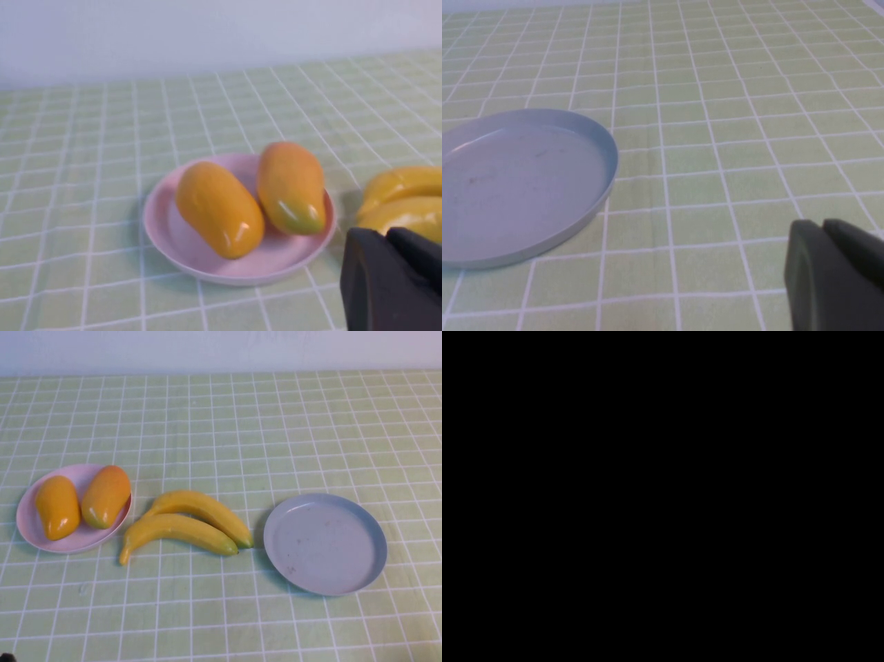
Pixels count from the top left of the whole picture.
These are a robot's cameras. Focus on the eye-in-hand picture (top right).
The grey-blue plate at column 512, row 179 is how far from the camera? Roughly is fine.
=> 355 millimetres
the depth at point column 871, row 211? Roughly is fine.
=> 311 millimetres
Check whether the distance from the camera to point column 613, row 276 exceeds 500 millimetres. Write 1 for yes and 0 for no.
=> 0
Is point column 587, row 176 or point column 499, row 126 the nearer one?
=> point column 587, row 176
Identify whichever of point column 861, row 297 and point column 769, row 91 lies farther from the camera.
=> point column 769, row 91
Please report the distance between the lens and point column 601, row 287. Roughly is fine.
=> 269 millimetres
